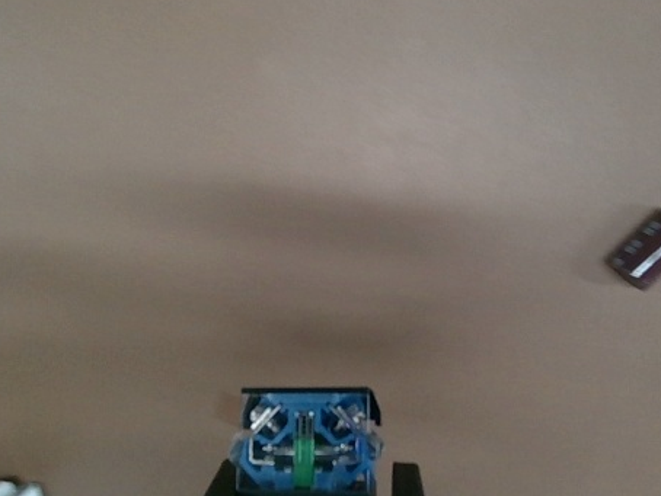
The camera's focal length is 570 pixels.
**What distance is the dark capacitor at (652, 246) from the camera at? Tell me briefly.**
Roughly 353 mm.

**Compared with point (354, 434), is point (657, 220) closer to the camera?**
no

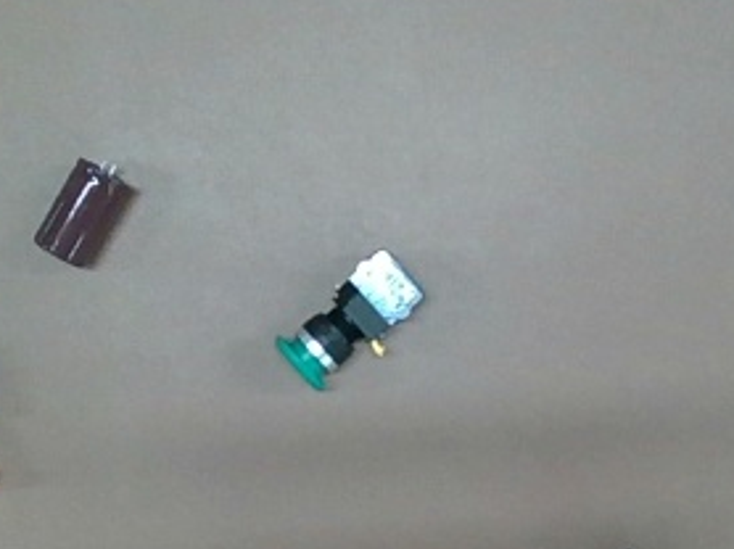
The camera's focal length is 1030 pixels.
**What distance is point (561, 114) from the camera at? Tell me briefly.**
Roughly 561 mm.

